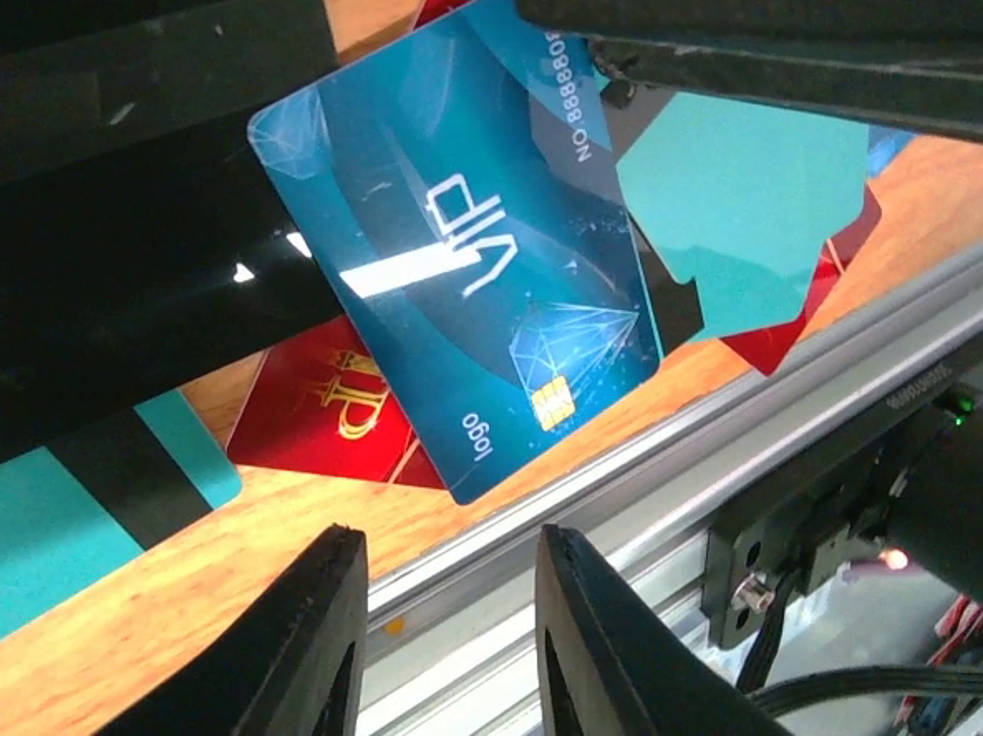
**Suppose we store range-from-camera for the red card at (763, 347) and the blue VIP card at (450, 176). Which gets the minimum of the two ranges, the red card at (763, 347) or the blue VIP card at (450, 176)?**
the blue VIP card

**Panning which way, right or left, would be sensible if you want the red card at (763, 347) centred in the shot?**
right

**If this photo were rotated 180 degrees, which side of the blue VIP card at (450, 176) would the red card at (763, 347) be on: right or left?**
left

